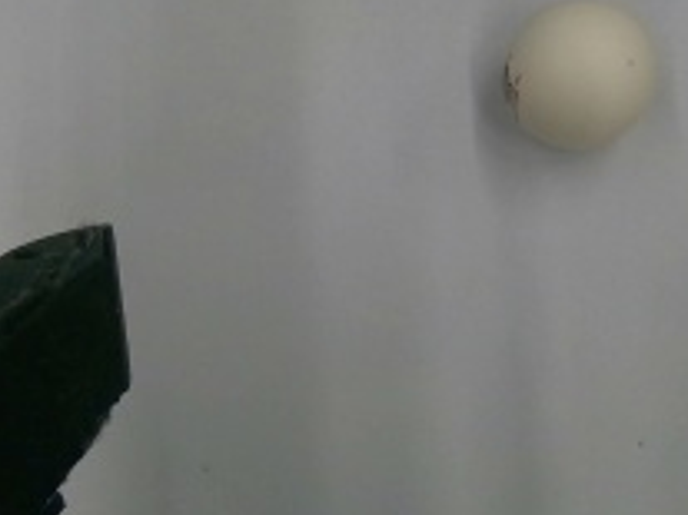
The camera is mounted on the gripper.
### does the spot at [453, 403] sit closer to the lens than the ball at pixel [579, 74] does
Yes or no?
No

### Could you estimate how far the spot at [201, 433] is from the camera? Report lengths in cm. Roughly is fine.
23 centimetres

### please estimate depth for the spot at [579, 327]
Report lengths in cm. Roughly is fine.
21 centimetres

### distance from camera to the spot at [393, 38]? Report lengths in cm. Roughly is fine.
22 centimetres

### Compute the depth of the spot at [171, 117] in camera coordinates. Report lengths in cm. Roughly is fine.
24 centimetres

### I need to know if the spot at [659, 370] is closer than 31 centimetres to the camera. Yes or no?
Yes

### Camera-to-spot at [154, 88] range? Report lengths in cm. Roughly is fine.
24 centimetres

